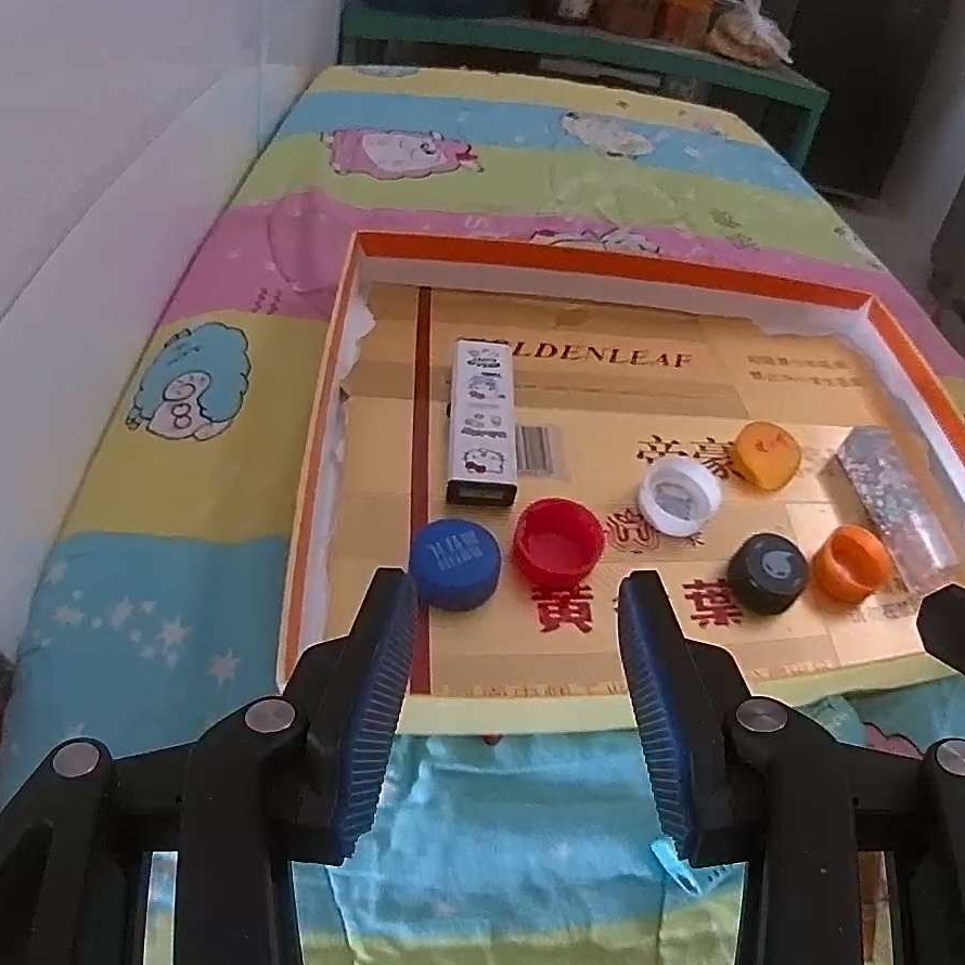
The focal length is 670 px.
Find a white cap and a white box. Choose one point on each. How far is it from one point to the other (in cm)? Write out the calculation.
White cap: at (679, 497), depth ≈ 25.3 cm
White box: at (484, 423), depth ≈ 25.5 cm
Difference in the image plane ≈ 8.0 cm
Depth difference = 25.5 − 25.3 = 0.2 cm
Distance = √(difference in the image plane² + depth difference²) = √(8.0² + 0.2²) = 8.0 cm
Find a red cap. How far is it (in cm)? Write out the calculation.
Pixel: (557, 540)
Edge pixels: (514, 534), (601, 559)
Size in pixels = √((601 − 514)² + (559 − 534)²) = 91 px
Actual size ≈ 3.1 cm
Depth = focal length × actual size / size in pixels = 670 × 3.1 / 91 = 22.8 cm
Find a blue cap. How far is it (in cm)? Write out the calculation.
Pixel: (457, 562)
Edge pixels: (454, 517), (454, 612)
Size in pixels = 612 − 517 = 95 px
Actual size ≈ 3.1 cm
Depth = focal length × actual size / size in pixels = 670 × 3.1 / 95 = 21.9 cm
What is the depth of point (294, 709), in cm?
8.1
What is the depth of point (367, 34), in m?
0.874
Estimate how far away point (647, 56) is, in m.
0.946
